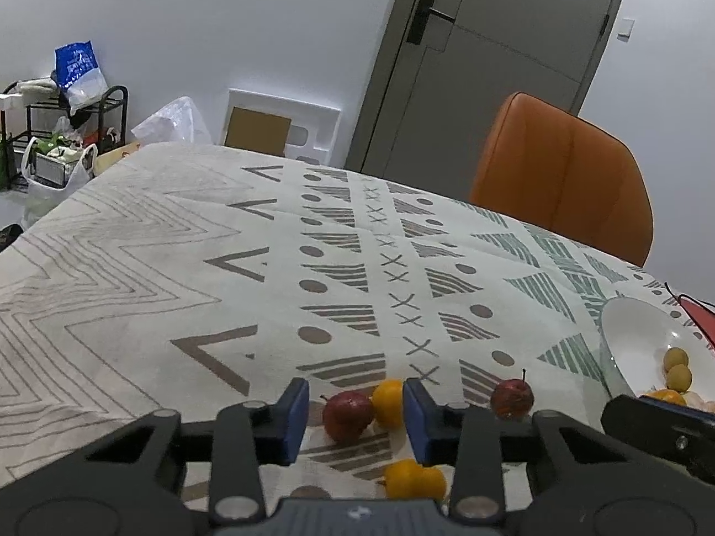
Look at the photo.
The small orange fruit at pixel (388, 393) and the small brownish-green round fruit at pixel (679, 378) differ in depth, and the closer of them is the small orange fruit.
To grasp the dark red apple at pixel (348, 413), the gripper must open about 2.1 centimetres.
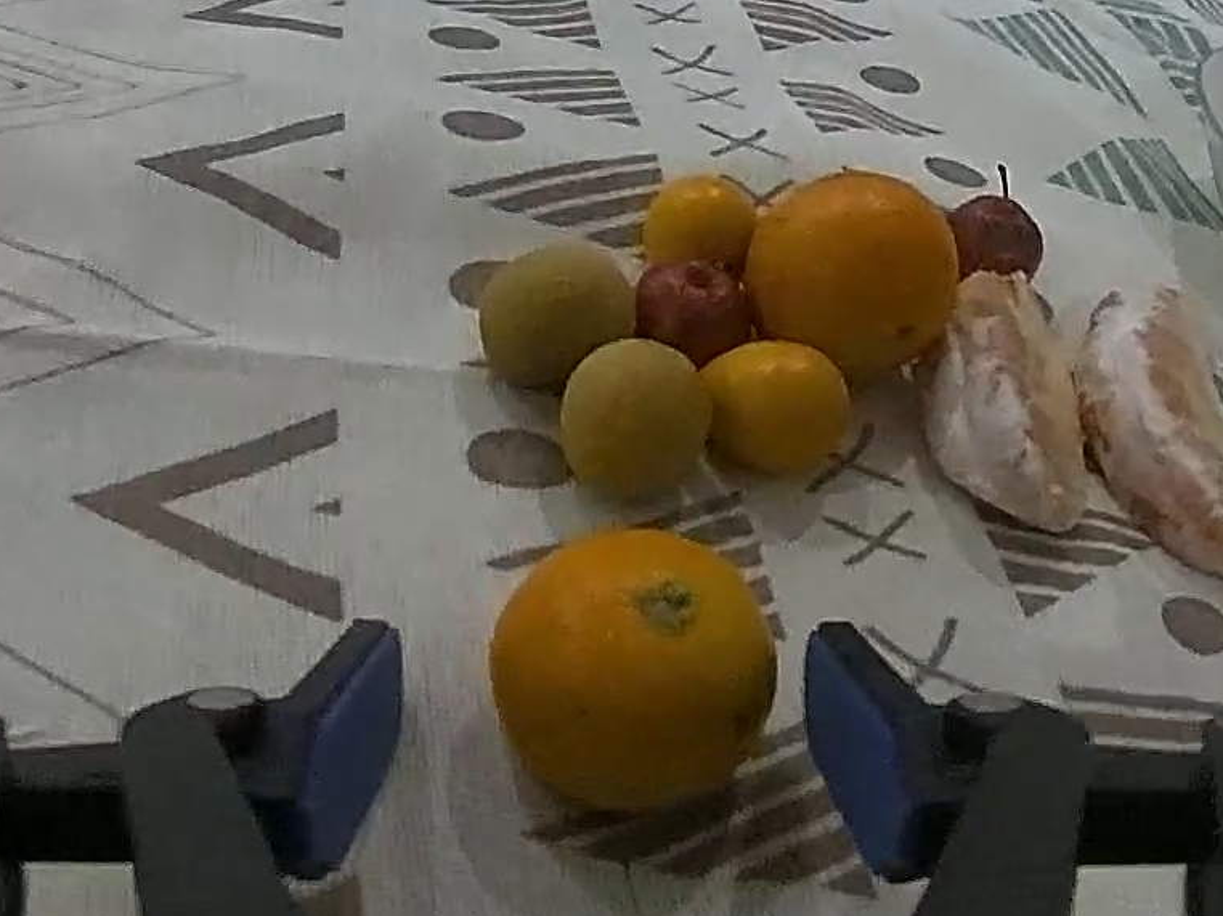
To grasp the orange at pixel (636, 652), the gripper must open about 3.7 centimetres.
